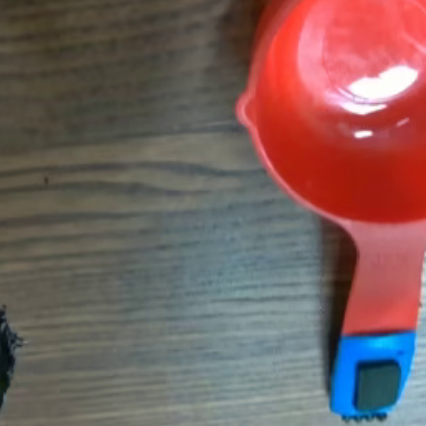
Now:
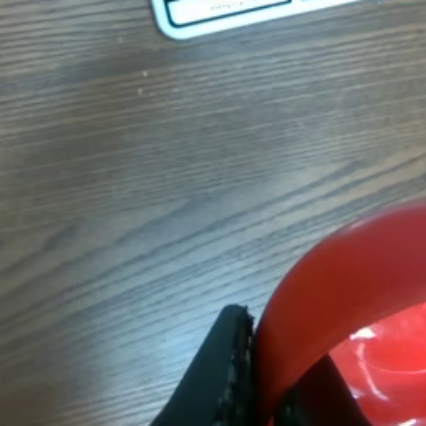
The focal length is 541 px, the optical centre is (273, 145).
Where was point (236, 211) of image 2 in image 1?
out of view
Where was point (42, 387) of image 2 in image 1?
out of view
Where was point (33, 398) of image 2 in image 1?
out of view
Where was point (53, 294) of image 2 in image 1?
out of view
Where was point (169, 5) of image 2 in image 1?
out of view
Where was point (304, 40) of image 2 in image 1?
out of view
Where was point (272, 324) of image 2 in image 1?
on the gripper
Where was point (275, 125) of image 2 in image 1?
out of view
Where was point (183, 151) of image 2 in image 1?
out of view
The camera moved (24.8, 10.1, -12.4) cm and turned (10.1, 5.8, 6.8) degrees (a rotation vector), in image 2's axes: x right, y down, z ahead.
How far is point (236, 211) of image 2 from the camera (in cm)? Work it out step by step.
Match in image 1: out of view, so can't triangulate
Estimated depth ≈ 33.7 cm
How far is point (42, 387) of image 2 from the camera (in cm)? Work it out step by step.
Match in image 1: out of view, so can't triangulate
Estimated depth ≈ 34.1 cm
